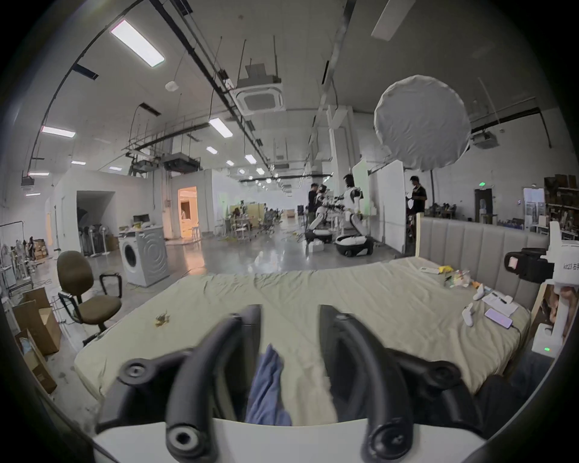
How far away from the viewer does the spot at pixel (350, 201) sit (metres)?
3.05 m.
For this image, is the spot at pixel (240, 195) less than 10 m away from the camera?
Yes.
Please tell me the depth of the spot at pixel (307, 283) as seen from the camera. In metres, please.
1.03 m.
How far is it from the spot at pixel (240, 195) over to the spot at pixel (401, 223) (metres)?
6.90 m.
